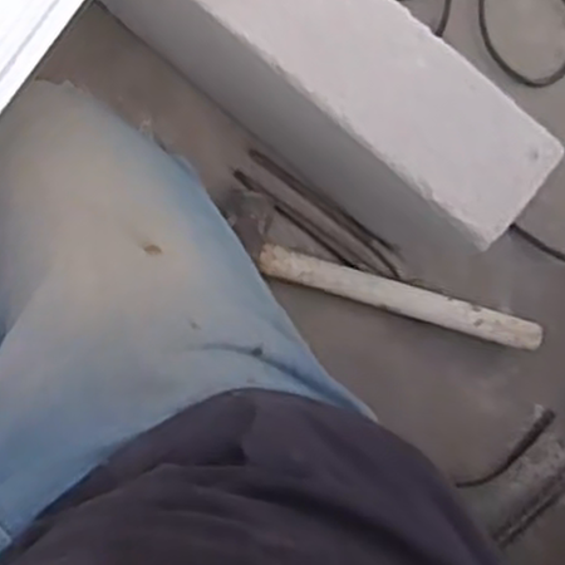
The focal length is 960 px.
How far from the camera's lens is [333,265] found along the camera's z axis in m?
0.838

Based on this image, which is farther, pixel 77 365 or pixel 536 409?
pixel 536 409

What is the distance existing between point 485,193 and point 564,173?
26.5 centimetres

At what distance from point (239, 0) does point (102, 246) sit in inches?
7.78

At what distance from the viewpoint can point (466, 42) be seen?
904mm

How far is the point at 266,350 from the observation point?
0.609 m

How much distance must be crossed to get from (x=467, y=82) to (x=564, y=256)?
283 millimetres

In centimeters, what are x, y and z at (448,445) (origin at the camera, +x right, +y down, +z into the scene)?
(14.4, 14.0, 88.7)

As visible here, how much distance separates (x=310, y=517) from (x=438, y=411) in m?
0.437

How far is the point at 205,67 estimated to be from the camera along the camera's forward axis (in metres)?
0.842

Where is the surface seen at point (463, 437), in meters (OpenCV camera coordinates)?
(0.158, 0.133, 0.888)

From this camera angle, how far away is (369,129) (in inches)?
27.17

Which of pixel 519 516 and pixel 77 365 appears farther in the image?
pixel 519 516

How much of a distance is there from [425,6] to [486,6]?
0.198 ft

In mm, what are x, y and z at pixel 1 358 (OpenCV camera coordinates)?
(-177, 47, 603)

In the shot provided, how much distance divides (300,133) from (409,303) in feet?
0.586

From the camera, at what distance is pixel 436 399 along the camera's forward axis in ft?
2.914

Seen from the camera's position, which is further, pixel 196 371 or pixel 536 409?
pixel 536 409

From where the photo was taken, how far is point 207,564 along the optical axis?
0.409m

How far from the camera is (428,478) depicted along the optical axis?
550 mm

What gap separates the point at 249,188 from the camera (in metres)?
0.845
